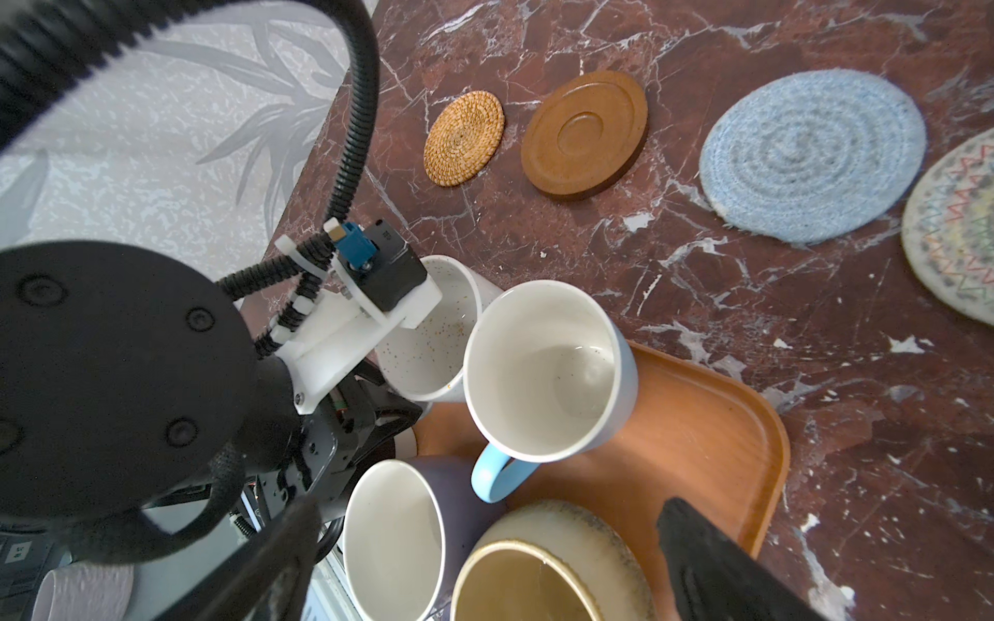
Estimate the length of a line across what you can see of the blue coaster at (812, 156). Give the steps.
Real size ~ 10.9 cm
Edge pixels: (782, 77), (843, 233)
Size in the image = sqrt((843 - 782)**2 + (233 - 77)**2) = 168 px
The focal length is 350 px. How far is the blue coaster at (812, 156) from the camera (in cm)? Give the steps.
Depth = focal length * real size / size in the image = 350 * 10.9 / 168 = 22.7 cm
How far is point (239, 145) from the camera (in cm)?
56.6
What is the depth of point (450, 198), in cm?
38.4
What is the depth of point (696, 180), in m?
0.25
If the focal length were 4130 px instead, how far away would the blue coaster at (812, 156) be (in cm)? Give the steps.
Depth = focal length * real size / size in the image = 4130 * 10.9 / 168 = 268.0 cm
